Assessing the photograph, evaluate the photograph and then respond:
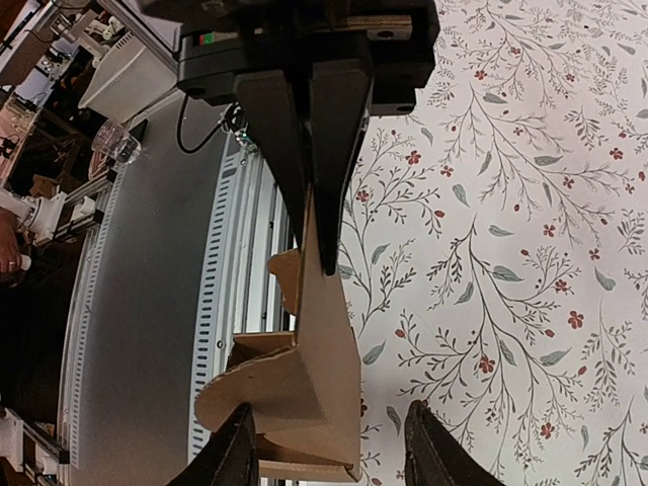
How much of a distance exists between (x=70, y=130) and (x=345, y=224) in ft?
12.240

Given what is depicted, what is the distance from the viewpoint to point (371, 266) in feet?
1.209

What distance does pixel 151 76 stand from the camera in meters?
0.706

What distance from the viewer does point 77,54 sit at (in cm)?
270.4

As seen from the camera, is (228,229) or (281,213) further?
(228,229)

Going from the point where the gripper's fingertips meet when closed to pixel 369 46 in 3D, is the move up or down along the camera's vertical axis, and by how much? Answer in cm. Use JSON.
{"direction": "up", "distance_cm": 12.1}

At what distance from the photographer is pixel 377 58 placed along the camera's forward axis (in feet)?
0.394

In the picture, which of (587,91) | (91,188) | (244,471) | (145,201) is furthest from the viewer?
(91,188)

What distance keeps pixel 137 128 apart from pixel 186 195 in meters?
0.373

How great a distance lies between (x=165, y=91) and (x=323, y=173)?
33.32 inches

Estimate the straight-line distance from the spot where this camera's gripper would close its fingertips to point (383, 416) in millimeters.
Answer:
246

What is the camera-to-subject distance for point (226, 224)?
1.594 ft

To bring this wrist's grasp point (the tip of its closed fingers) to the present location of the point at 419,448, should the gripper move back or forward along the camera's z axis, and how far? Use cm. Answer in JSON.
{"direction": "back", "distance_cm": 1.9}

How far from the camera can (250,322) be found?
405 millimetres

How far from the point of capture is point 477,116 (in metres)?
0.379

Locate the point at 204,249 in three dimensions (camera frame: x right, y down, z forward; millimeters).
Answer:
(-179, 13, 487)

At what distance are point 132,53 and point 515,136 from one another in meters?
1.042

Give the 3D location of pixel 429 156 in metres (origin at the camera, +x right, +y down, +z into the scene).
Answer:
(0.123, -0.100, 0.388)

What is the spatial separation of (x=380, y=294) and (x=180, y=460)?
0.347 meters

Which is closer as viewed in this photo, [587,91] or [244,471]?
[244,471]

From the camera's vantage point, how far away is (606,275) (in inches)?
10.04

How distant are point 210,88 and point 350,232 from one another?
29.2 centimetres

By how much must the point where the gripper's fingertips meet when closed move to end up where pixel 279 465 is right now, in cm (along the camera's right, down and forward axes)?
(-3.0, 9.1, 9.5)

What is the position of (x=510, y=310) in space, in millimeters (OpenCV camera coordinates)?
(174, 65, 289)

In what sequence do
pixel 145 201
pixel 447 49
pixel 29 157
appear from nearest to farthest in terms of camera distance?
pixel 447 49 → pixel 145 201 → pixel 29 157

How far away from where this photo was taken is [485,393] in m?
0.271

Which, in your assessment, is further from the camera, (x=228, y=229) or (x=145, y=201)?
(x=145, y=201)
